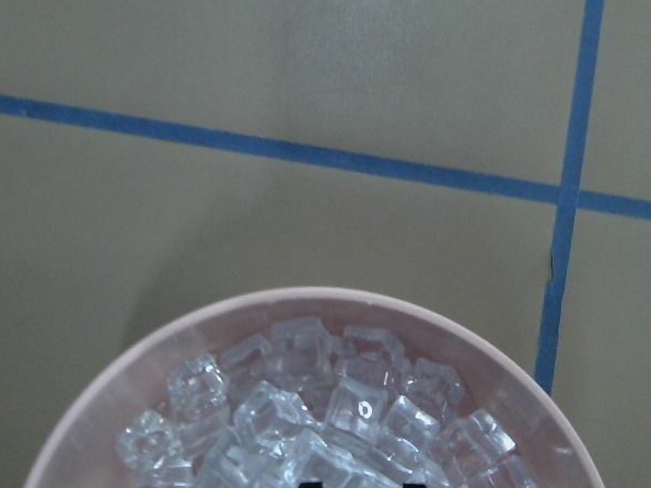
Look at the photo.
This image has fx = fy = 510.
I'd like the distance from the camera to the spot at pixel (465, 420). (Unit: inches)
Approx. 8.3 in
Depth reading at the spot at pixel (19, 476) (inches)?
Approx. 10.1 in
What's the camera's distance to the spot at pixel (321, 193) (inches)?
Approx. 10.4 in
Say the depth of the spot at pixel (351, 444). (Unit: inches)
Approx. 8.0 in
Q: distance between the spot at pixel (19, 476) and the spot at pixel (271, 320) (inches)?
Approx. 6.6 in
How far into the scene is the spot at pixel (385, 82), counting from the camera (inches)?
Approx. 10.6 in
